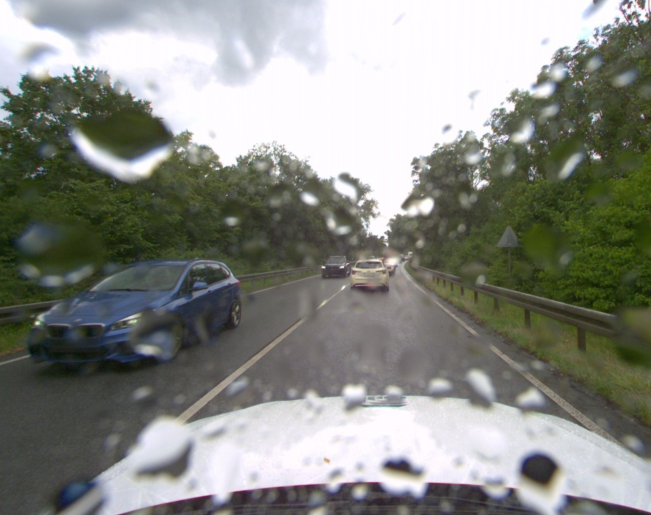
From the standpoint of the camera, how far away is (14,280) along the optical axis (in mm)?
9789

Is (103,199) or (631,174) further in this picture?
(103,199)

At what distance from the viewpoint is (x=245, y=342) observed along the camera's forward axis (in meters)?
7.15

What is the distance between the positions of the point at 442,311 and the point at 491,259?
7.71 meters

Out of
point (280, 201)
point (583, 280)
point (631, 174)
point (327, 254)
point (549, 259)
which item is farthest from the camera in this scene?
point (327, 254)

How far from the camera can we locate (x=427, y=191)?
34544 millimetres

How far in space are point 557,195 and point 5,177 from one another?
20750mm

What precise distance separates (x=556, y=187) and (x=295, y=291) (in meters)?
11.6

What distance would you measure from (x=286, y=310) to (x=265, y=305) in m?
1.76

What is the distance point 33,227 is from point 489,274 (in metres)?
16.0

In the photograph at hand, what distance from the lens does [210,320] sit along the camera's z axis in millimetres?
7331

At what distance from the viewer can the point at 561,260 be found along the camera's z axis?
8.02 meters

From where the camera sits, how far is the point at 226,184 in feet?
100

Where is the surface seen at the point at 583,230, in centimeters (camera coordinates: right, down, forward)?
(588, -61, 791)

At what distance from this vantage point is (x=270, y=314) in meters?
10.6

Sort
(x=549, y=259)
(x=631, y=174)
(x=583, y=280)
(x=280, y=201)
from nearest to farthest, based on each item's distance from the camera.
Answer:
(x=631, y=174) < (x=583, y=280) < (x=549, y=259) < (x=280, y=201)

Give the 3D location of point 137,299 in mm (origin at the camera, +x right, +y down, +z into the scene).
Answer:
(-2909, 655, 6350)

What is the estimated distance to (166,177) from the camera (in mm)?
18379

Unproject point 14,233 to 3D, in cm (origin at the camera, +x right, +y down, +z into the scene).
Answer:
(-770, -59, 1049)

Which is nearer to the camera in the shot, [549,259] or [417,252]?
[549,259]

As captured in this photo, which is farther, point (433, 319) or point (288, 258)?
point (288, 258)

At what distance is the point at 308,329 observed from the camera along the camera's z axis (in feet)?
26.8

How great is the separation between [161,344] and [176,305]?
627 mm
